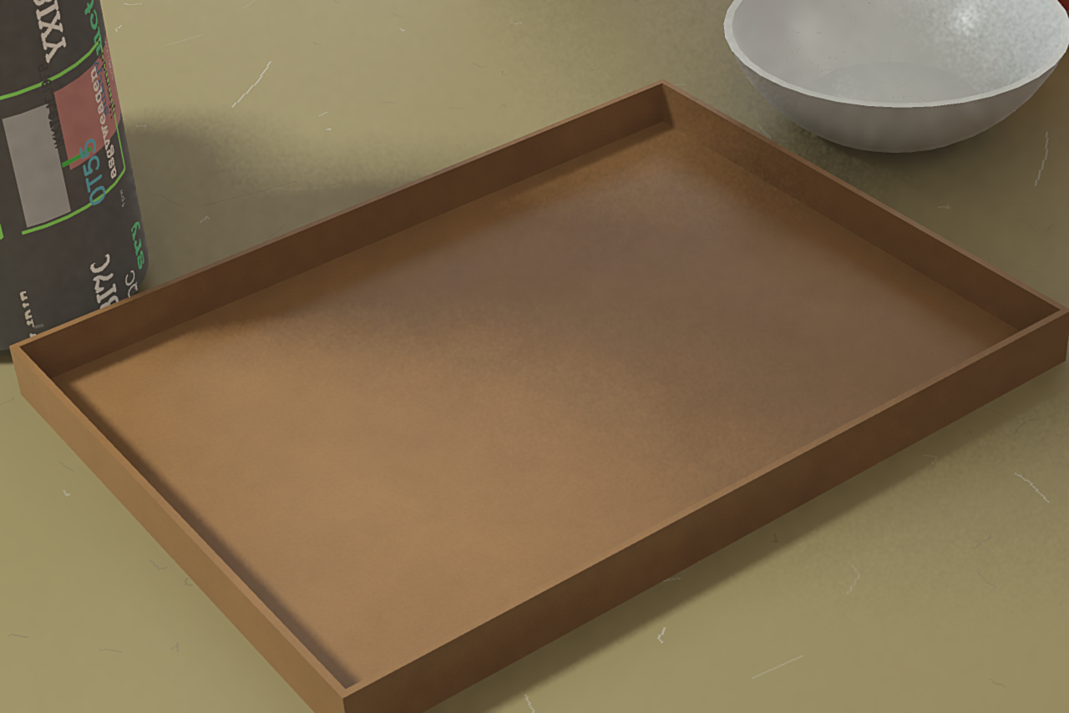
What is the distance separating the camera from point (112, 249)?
690 mm

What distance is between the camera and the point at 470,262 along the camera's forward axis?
0.718 metres

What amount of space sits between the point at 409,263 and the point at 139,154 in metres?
0.140

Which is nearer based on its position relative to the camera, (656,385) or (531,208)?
(656,385)

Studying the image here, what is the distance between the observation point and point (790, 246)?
2.345ft

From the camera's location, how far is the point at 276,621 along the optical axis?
0.552m

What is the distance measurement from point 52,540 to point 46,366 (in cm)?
7.9

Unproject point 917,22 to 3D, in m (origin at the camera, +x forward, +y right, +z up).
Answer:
(0.817, 0.149, 0.130)

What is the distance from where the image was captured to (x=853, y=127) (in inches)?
28.94

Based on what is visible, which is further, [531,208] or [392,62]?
[392,62]

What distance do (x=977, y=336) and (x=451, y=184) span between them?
0.193 m

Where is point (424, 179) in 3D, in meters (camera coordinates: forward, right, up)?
(0.732, -0.038, 0.062)

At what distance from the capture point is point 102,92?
66.9 centimetres

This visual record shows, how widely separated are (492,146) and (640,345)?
0.146 metres

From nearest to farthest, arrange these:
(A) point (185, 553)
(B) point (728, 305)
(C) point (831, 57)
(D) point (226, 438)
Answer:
1. (A) point (185, 553)
2. (D) point (226, 438)
3. (B) point (728, 305)
4. (C) point (831, 57)

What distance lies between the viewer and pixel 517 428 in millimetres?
641

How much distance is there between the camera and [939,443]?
2.061 feet
